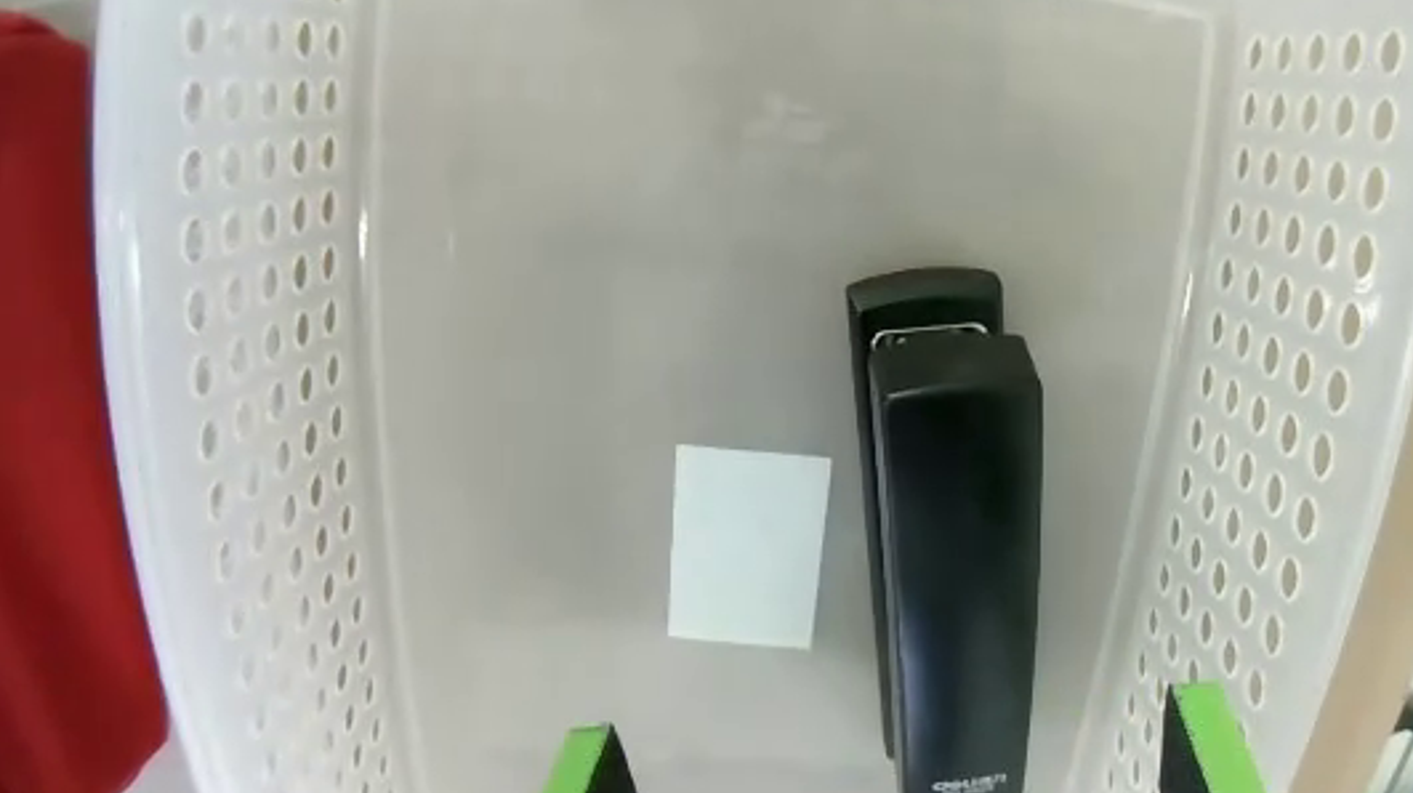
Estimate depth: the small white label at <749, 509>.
About 22.2 centimeters.
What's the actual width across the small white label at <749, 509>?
About 3.5 centimeters.
